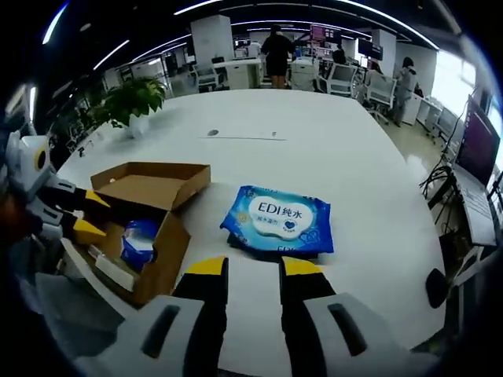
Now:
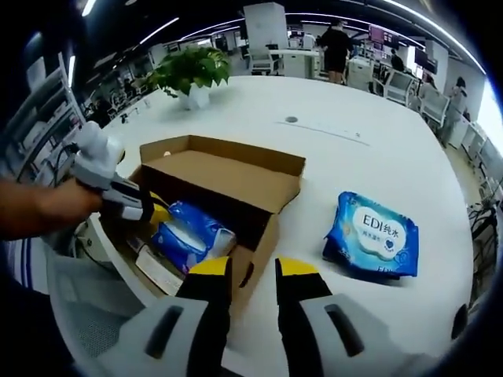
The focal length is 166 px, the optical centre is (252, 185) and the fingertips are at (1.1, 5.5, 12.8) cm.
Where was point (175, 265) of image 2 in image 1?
[128, 264]
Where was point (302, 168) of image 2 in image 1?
[197, 173]
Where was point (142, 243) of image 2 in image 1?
[100, 252]
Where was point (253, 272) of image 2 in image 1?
[158, 256]
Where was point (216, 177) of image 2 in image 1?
[140, 192]
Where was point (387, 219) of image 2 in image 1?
[287, 203]
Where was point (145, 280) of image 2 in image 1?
[107, 282]
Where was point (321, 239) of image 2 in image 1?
[221, 229]
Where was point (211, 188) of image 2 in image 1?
[134, 201]
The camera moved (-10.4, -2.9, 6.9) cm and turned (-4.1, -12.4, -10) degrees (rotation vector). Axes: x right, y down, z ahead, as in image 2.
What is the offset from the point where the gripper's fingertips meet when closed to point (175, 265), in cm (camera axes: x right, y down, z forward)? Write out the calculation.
In image 1: (128, 264)
Lens distortion: too large to triangulate
Depth ≈ 21.4 cm
Right of the camera ≈ -11.7 cm
Down from the camera ≈ 12.2 cm
Offset = (right, down, depth) − fingertips = (-11.7, 12.2, 21.4) − (1.1, 5.5, 12.8) = (-12.8, 6.7, 8.6) cm
Between the fingers? no
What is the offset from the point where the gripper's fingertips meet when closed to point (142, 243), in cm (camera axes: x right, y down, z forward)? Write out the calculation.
In image 1: (100, 252)
Lens distortion: too large to triangulate
Depth ≈ 23.8 cm
Right of the camera ≈ -19.8 cm
Down from the camera ≈ 10.5 cm
Offset = (right, down, depth) − fingertips = (-19.8, 10.5, 23.8) − (1.1, 5.5, 12.8) = (-20.9, 5.0, 11.0) cm
Between the fingers? no
